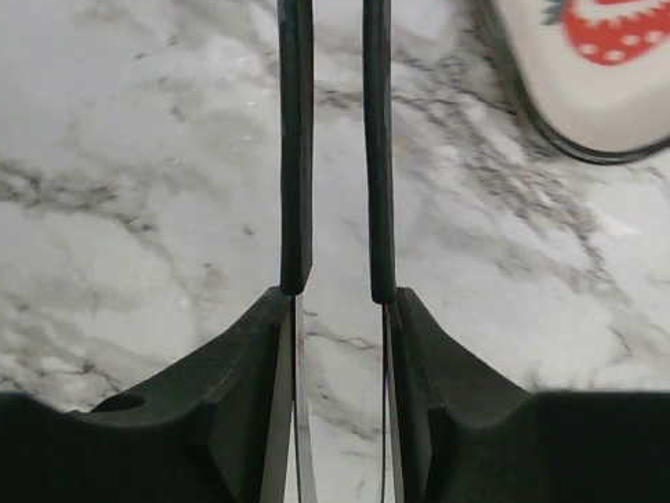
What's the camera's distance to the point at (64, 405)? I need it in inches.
9.4
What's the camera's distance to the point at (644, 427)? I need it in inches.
1.2
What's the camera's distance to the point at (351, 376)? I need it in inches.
9.5
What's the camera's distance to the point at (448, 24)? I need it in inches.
8.4
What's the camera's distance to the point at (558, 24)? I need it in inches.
8.3
